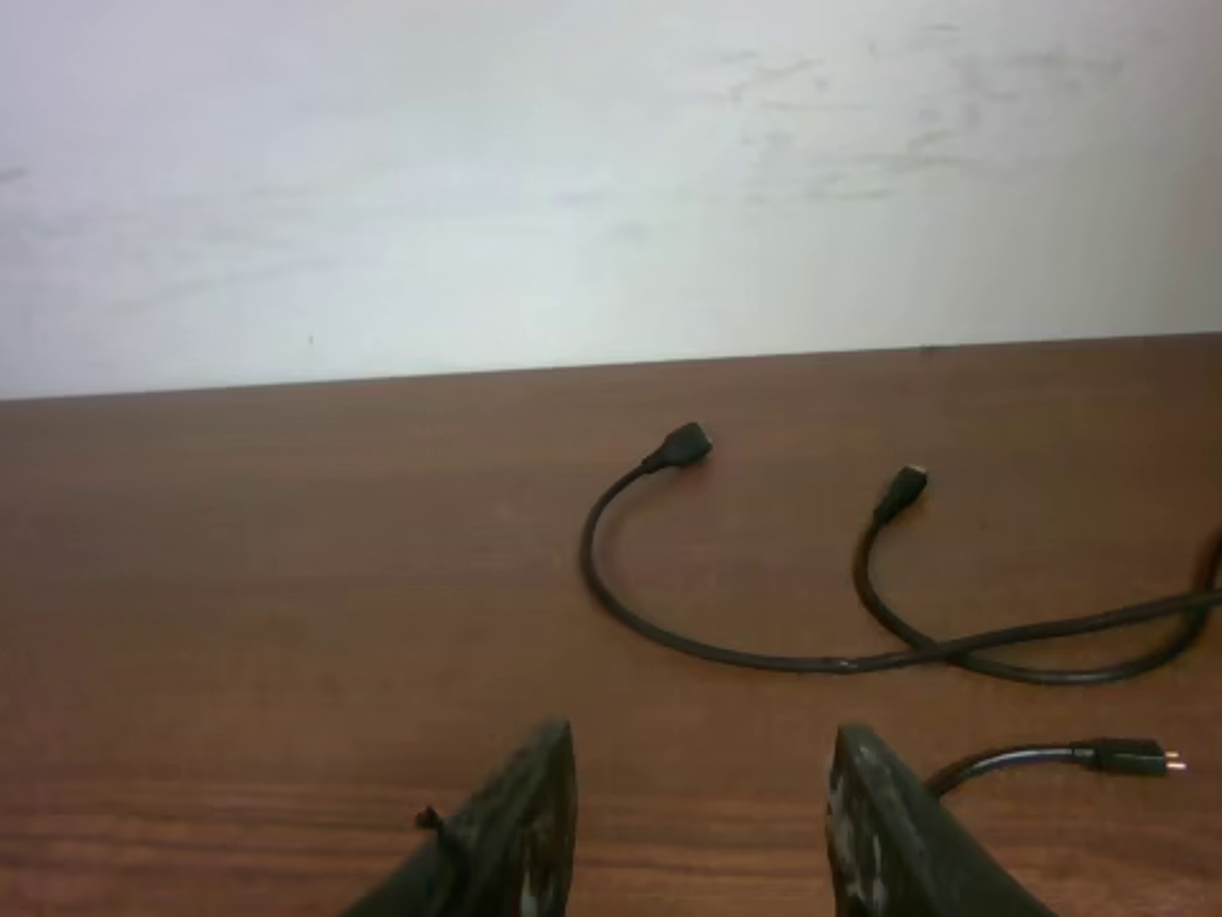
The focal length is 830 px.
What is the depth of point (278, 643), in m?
0.380
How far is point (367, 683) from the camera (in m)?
0.354
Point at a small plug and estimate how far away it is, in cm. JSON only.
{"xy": [1113, 755], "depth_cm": 28.5}
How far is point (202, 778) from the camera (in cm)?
31.5
